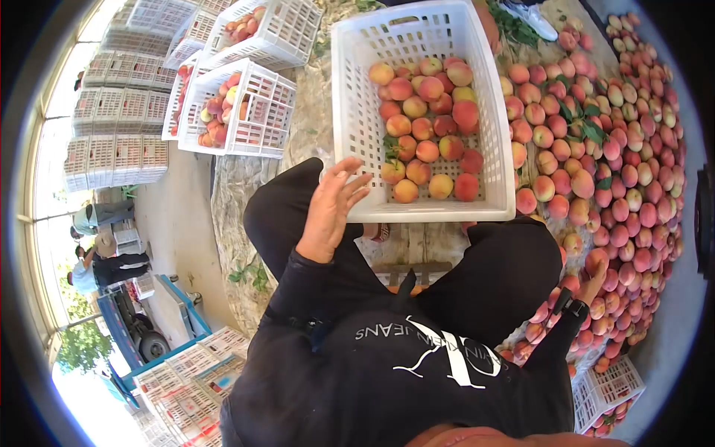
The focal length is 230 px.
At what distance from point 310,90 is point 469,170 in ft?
2.21

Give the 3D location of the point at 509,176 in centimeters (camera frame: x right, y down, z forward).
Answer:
(25.5, -8.0, 33.7)

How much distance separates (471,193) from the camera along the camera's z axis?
57.9 cm

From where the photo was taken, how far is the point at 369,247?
78.8cm

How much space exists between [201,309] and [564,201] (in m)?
2.23

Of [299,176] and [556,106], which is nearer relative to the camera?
[299,176]

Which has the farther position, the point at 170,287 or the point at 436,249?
the point at 170,287

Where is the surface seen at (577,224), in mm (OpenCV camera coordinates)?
(656, 9, 470)

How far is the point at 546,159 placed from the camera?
0.49 m

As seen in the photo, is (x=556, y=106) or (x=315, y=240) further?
(x=556, y=106)

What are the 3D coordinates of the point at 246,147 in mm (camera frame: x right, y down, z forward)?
(-410, -257, 693)

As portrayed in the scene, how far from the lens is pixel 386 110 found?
24.94 inches

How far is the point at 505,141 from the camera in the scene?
32.9 centimetres

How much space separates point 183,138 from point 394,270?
1.09 meters

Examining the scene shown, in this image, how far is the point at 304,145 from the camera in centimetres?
83.7

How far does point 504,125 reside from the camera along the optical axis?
323mm

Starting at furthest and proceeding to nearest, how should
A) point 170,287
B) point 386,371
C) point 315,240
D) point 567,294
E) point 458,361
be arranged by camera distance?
point 170,287, point 567,294, point 315,240, point 458,361, point 386,371

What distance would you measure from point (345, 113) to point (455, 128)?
328mm

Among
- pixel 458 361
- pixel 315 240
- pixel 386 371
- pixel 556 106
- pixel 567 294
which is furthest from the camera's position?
pixel 556 106

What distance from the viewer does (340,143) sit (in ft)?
1.48

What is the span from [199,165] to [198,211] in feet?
0.97

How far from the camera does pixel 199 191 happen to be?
1167 mm

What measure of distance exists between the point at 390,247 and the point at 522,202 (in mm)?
452
